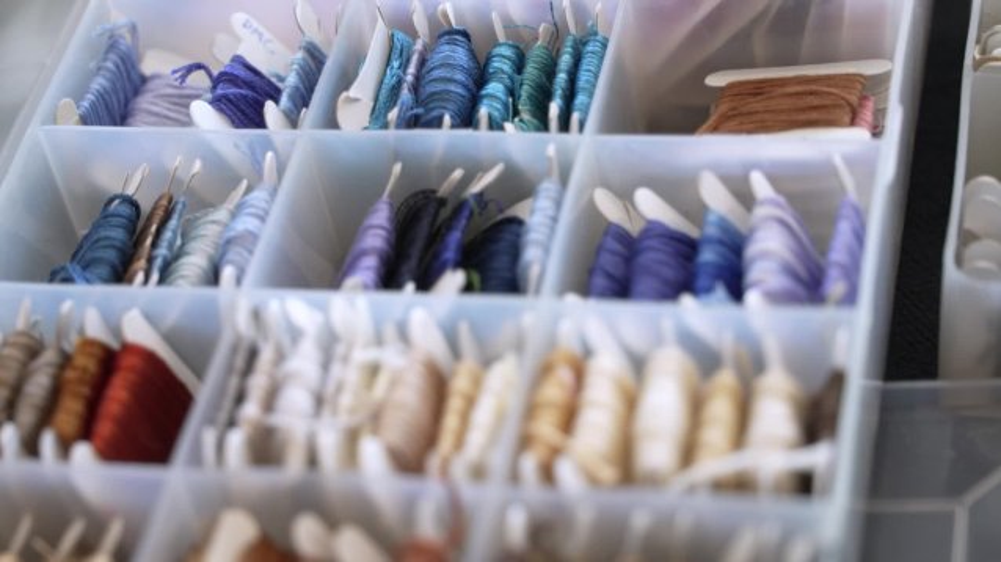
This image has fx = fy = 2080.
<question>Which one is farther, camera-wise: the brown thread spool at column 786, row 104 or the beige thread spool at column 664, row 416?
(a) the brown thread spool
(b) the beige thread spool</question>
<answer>(a) the brown thread spool</answer>
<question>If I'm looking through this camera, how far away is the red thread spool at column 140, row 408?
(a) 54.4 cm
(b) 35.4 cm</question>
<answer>(b) 35.4 cm</answer>
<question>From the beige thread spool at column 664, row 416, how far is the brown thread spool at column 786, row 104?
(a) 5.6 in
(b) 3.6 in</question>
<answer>(b) 3.6 in</answer>
